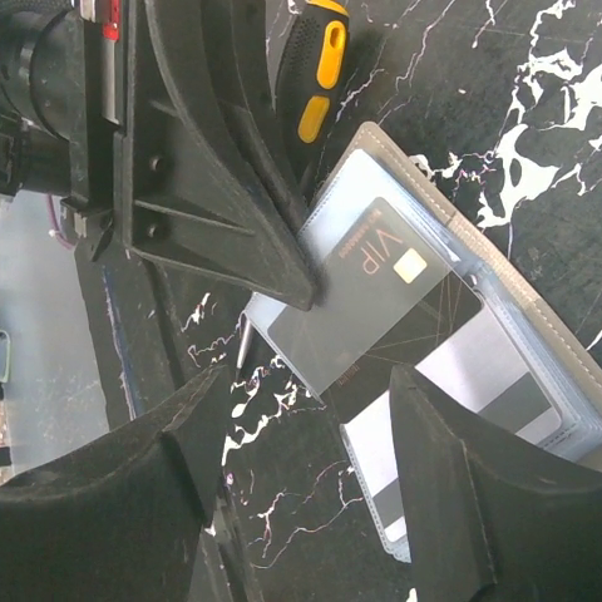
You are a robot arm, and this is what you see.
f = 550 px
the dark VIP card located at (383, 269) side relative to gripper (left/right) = right
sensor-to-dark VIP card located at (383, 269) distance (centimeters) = 20.1
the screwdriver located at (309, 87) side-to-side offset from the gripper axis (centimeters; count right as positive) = 0.1
